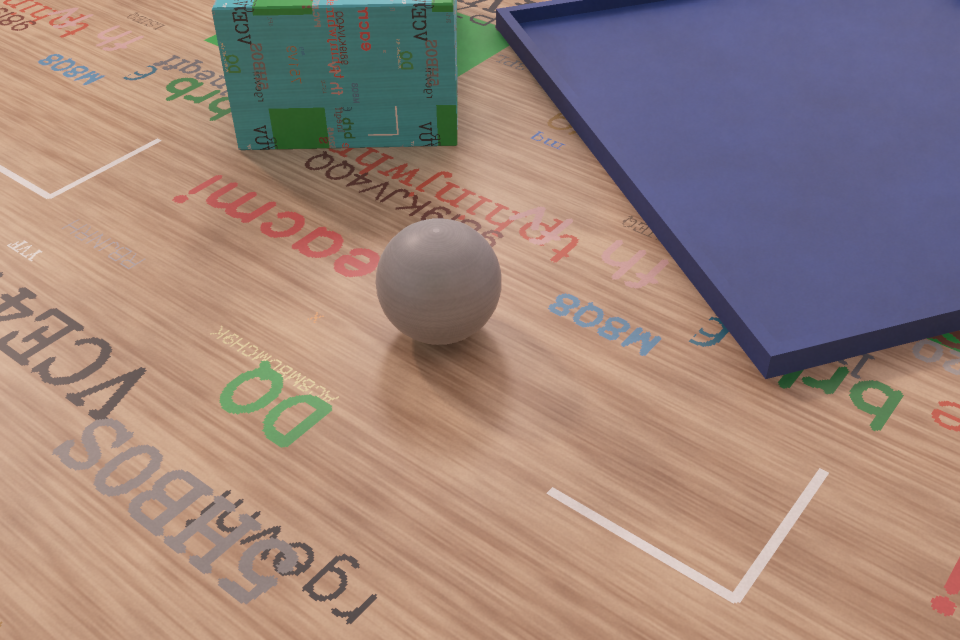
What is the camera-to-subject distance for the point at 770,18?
540 millimetres

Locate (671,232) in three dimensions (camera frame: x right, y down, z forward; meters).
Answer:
(0.072, -0.033, 0.387)

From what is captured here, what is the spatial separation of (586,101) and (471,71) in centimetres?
6.5

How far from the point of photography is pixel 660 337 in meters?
0.357

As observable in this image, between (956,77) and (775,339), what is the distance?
22.4 centimetres

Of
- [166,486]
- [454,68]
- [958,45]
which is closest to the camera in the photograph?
[166,486]

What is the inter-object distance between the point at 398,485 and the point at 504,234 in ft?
0.430

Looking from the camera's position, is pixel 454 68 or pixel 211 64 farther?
pixel 211 64

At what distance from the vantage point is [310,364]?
1.144ft

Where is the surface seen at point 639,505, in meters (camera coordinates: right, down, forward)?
(0.047, 0.055, 0.302)

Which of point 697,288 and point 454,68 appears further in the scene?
point 454,68

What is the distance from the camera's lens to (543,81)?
48.8 cm

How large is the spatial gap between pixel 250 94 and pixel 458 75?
113mm

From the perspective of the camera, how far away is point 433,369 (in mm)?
346

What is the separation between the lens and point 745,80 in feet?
1.605

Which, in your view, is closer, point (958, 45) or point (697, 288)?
point (697, 288)

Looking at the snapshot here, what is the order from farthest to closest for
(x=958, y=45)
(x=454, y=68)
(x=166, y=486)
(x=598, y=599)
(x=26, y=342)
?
(x=958, y=45), (x=454, y=68), (x=26, y=342), (x=166, y=486), (x=598, y=599)

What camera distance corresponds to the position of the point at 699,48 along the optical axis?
20.26 inches

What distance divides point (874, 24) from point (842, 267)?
21.5 cm

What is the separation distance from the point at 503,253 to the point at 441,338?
6.8 cm

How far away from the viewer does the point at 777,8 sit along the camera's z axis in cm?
54.9

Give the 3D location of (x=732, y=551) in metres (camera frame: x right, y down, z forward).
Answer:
(0.071, 0.065, 0.289)

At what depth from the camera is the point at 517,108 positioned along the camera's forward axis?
1.568 ft
